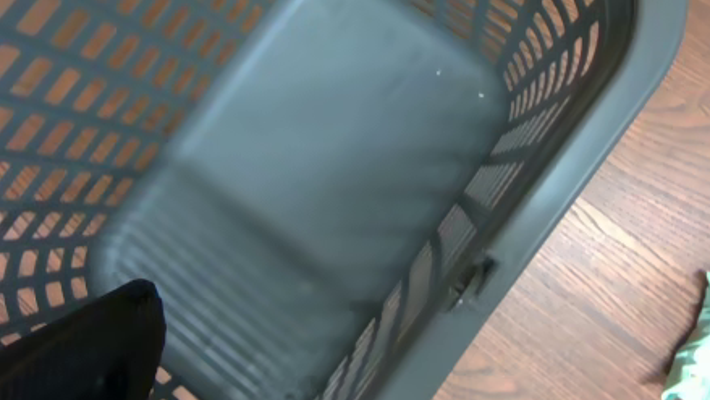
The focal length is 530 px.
Question: What lateral correction lines the TCP up with the grey basket near (332, 234) in centimeters? Tell me briefly.
Answer: 8.3cm left.

Question: How much distance separates the camera from the grey basket near (332, 234) in centimeters? Answer in a sentence.
Answer: I'd say 45.0cm.

